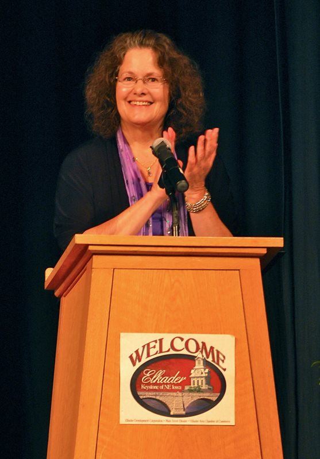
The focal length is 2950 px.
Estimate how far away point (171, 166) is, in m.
7.324
